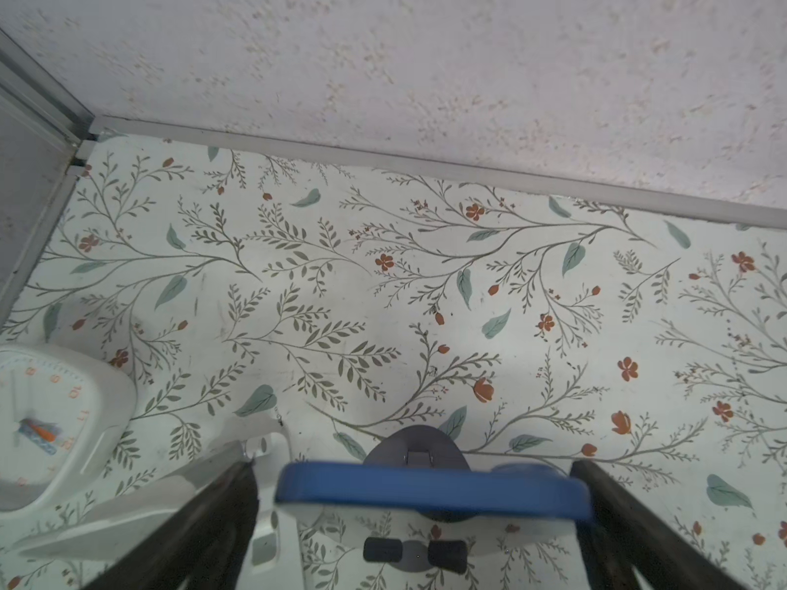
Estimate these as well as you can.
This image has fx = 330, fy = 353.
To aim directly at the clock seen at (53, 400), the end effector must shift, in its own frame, down.
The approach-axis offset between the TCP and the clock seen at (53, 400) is 104 mm.
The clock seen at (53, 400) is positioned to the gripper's left.
